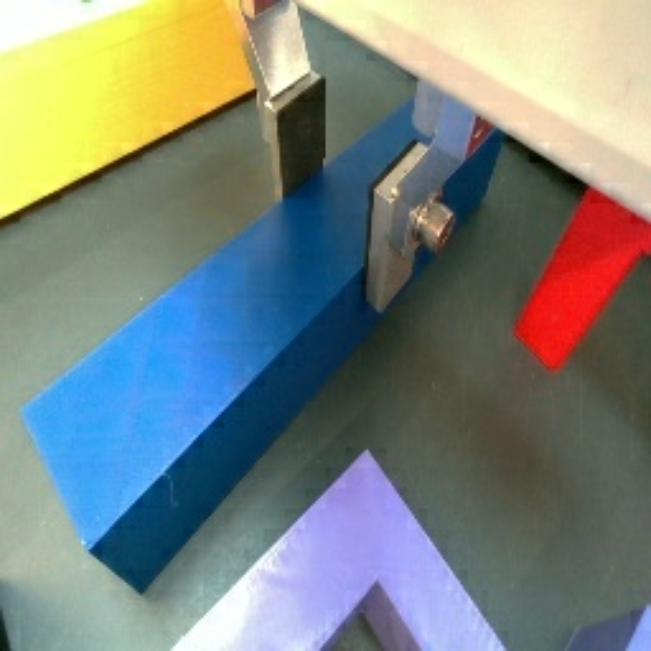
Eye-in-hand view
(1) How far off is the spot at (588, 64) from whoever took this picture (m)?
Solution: 0.048 meters.
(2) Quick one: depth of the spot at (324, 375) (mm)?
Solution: 148 millimeters.
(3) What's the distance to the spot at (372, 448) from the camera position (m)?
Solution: 0.141 meters.
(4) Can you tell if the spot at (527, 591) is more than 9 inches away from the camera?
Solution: No.
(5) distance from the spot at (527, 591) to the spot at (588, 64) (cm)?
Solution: 11.7 centimeters.
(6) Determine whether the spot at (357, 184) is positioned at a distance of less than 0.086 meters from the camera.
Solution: No.
